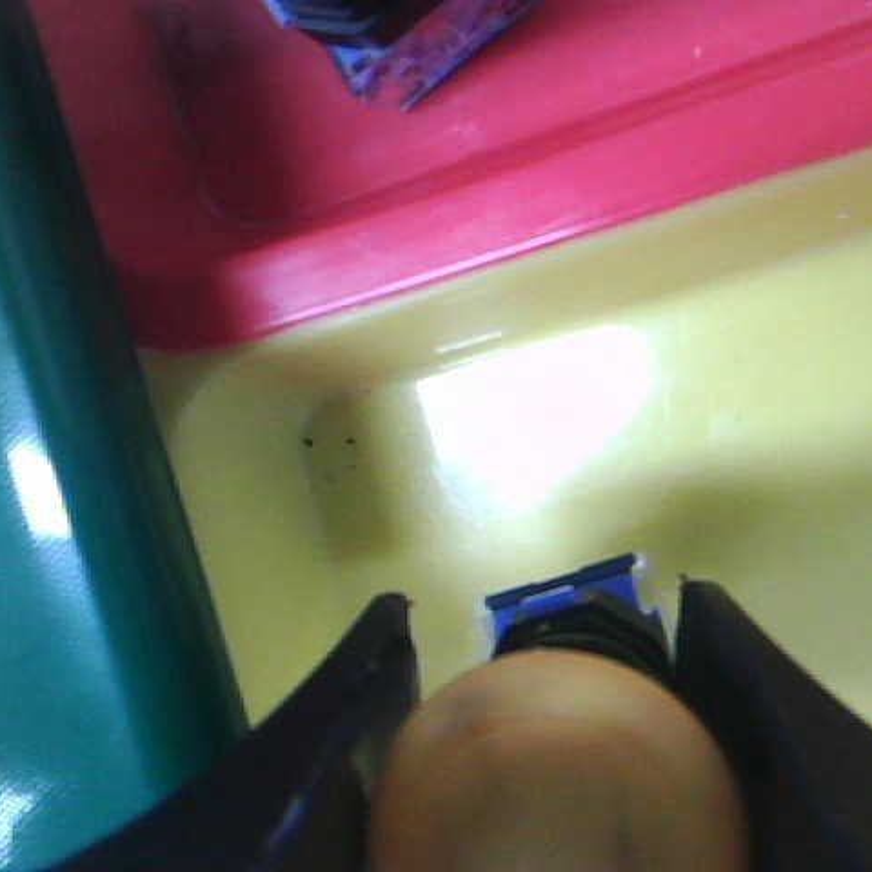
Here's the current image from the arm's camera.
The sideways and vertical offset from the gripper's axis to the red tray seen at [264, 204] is 6 centimetres to the left and 5 centimetres up.
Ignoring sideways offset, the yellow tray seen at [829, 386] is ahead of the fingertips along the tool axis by 6 centimetres.
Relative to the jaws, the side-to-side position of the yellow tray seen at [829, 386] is 5 centimetres to the right.
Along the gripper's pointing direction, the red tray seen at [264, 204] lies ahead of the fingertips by 9 centimetres.
